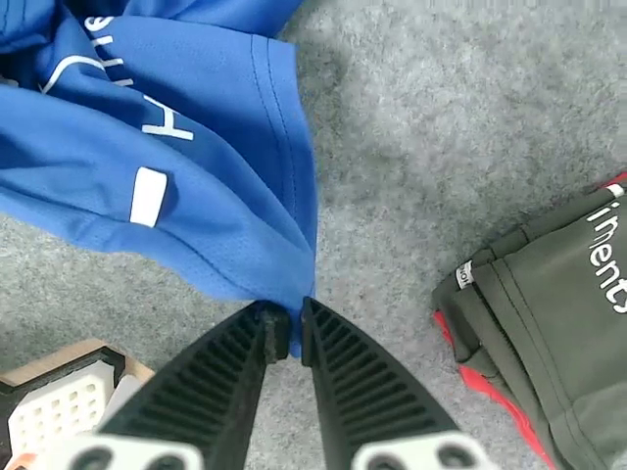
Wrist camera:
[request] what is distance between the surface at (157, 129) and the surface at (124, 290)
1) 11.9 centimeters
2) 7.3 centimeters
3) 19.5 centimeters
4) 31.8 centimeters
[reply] 1) 11.9 centimeters
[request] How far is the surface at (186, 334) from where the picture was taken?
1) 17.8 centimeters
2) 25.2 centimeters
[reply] 2) 25.2 centimeters
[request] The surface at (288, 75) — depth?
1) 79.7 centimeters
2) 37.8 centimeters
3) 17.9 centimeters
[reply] 3) 17.9 centimeters
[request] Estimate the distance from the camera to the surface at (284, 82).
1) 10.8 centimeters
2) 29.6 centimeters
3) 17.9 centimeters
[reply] 3) 17.9 centimeters
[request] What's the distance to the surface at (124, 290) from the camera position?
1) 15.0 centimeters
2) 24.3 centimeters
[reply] 2) 24.3 centimeters
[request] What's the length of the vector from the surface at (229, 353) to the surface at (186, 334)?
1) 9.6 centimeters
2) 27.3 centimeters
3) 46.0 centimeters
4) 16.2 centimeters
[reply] 4) 16.2 centimeters
